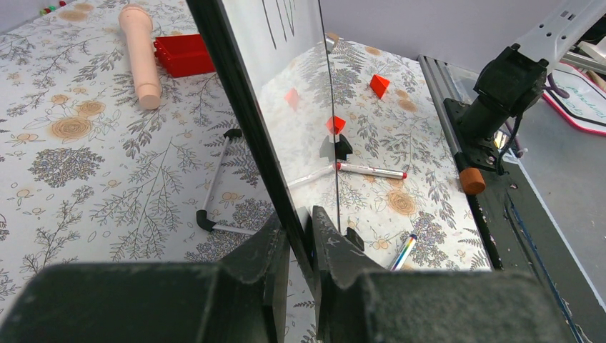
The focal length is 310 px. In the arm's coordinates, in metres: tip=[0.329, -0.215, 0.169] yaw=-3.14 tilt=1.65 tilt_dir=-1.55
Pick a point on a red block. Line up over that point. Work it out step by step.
Red block: pixel (182, 53)
Going straight down, the gripper lands at: (300, 213)
Error right in the image ≈ -0.159 m
Error up in the image ≈ 0.353 m
Image right, in the arm's axes = (cos(yaw), sin(yaw)) = (cos(-3.14), sin(-3.14)) = (-1.000, -0.002)
Image up, in the arm's axes = (-sin(yaw), cos(yaw)) = (0.002, -1.000)
Move = error right · image right + error up · image up = -0.159 · (-1.000, -0.002) + 0.353 · (0.002, -1.000) = (0.160, -0.353) m
New position = tip + move = (0.329, -0.215) + (0.160, -0.353) = (0.489, -0.568) m
Distance to move = √(0.160² + (-0.353)²) = 0.388 m
Lined up to begin with (within 0.02 m)? 0.388 ≥ 0.02, so no
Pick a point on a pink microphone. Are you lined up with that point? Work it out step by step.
Pink microphone: pixel (138, 53)
Going straight down, the gripper lands at: (300, 213)
Error right in the image ≈ -0.217 m
Error up in the image ≈ 0.338 m
Image right, in the arm's axes = (cos(yaw), sin(yaw)) = (cos(-3.14), sin(-3.14)) = (-1.000, -0.002)
Image up, in the arm's axes = (-sin(yaw), cos(yaw)) = (0.002, -1.000)
Move = error right · image right + error up · image up = -0.217 · (-1.000, -0.002) + 0.338 · (0.002, -1.000) = (0.218, -0.338) m
New position = tip + move = (0.329, -0.215) + (0.218, -0.338) = (0.547, -0.553) m
Distance to move = √(0.218² + (-0.338)²) = 0.402 m
Lined up (within 0.02 m)? 0.402 ≥ 0.02, so no
